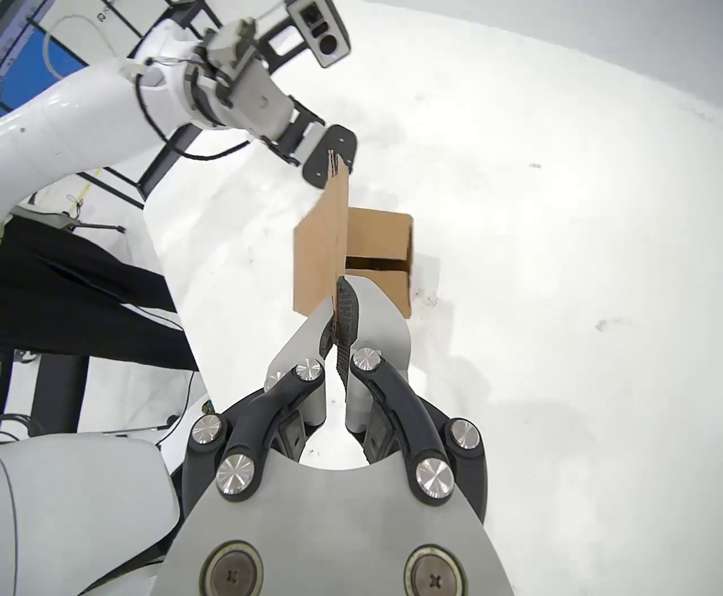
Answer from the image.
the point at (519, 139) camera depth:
0.268 m
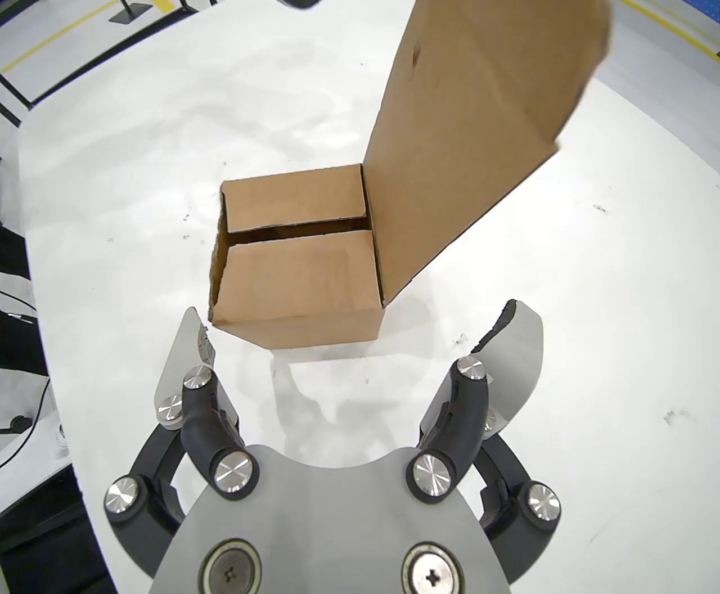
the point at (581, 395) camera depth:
0.164 m
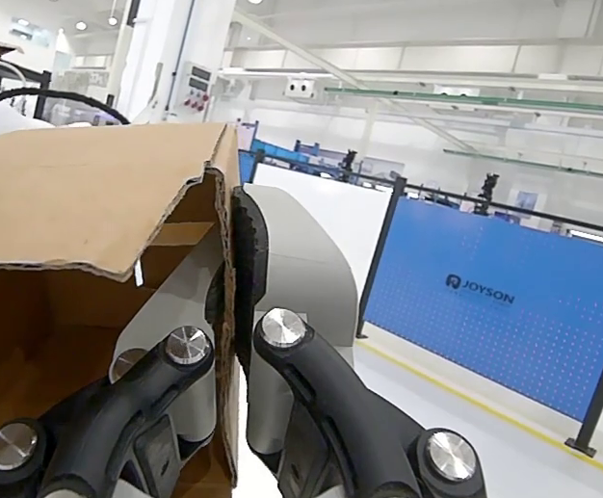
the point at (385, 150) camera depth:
5.754 m
